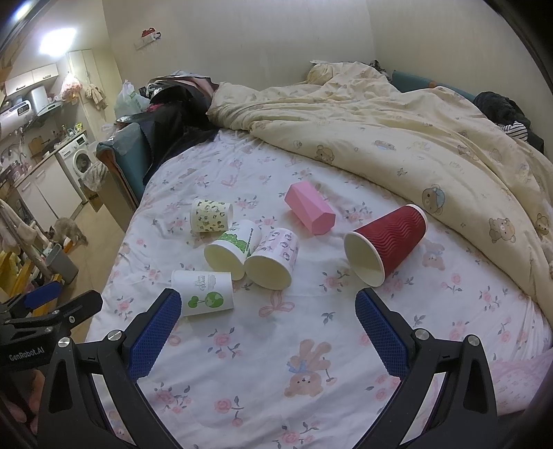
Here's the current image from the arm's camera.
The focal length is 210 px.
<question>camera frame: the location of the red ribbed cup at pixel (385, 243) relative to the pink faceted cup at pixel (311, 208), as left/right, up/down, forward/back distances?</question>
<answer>right by 7.5 cm, down by 5.4 cm and back by 11.6 cm</answer>
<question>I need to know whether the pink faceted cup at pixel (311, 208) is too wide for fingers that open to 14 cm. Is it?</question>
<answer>no</answer>
